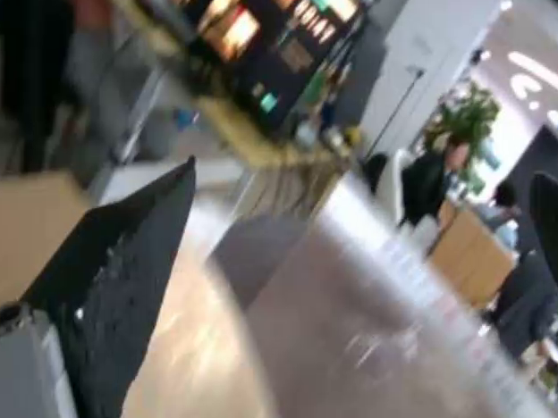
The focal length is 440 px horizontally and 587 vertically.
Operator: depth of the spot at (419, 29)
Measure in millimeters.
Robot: Around 4877 mm.
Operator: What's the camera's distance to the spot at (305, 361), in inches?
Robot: 14.8 in or so.
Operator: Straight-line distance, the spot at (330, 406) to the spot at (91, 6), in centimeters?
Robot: Estimated: 159.3 cm.
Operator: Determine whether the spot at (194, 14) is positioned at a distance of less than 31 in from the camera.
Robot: No.
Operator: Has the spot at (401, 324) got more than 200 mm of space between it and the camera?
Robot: Yes.
